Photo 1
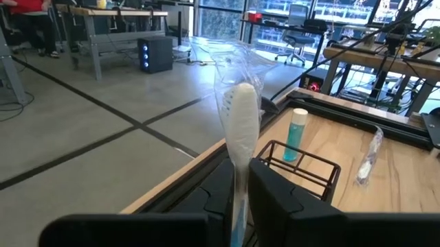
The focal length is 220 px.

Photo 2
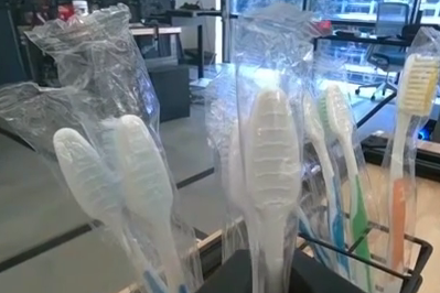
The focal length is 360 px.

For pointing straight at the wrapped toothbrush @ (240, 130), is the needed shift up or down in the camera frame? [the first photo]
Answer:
up
